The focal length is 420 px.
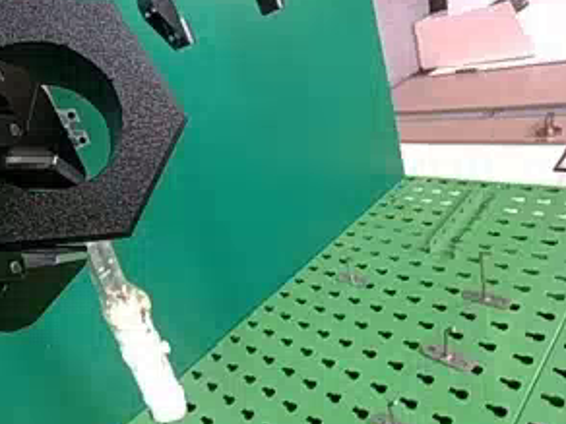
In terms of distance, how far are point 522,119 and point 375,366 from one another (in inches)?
54.44

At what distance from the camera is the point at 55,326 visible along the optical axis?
24.10 inches

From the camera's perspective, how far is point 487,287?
0.770 meters

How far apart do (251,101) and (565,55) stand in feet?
7.013

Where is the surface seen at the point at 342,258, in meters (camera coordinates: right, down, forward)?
(0.133, 0.106, 0.969)

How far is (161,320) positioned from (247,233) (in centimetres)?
24.0

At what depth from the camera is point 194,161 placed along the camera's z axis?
0.755 m

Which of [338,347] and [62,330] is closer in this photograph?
[62,330]

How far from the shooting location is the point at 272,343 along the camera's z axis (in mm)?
790

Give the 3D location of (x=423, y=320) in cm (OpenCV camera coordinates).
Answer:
(24.2, 18.8, 74.1)

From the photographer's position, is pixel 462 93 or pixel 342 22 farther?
pixel 462 93

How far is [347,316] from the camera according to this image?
80.0cm

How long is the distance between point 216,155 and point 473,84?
1.811m

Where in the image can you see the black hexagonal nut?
(152, 119)

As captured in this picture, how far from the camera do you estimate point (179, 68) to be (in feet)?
2.354

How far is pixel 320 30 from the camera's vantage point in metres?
0.950

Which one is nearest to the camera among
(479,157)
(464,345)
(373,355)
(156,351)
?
(156,351)

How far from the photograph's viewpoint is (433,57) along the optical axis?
2703 millimetres
